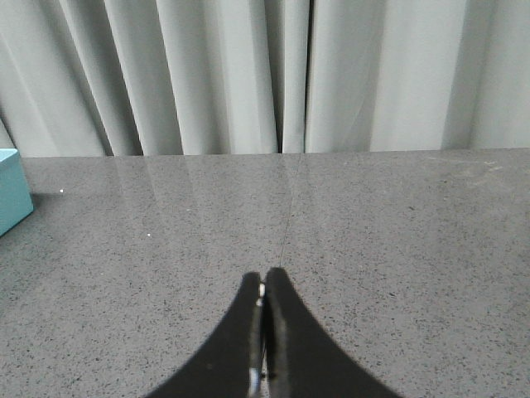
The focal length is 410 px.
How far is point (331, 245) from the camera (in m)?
0.508
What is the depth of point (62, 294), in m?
0.473
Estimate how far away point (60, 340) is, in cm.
41.4
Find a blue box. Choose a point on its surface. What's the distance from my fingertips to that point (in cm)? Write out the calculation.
Where the fingertips would meet: pixel (272, 301), depth ≈ 11.7 cm
Blue box: pixel (15, 199), depth ≈ 60.9 cm
Ahead = object depth - fingertip depth = 60.9 - 11.7 = 49.2 cm
Right of the fingertips ≈ -36.9 cm
Down from the fingertips ≈ -1.7 cm
Distance = sqrt(ahead^2 + right^2 + down^2) = sqrt(49.2^2 + (-36.9)^2 + (-1.7)^2) = 61.5 cm
